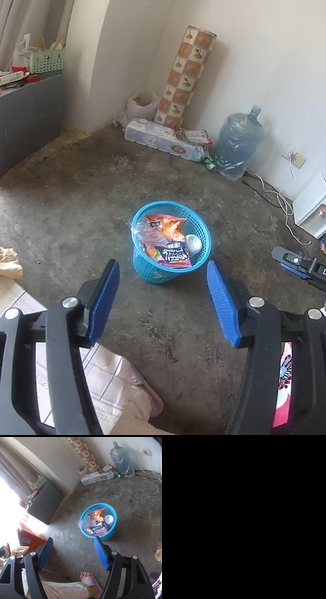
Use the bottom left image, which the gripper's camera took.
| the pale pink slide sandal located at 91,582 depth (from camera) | 394 mm |
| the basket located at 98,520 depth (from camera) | 486 mm |
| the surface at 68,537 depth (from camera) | 788 mm |
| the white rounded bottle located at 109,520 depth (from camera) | 442 mm |
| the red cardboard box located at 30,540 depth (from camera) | 670 mm |
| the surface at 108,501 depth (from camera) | 756 mm |
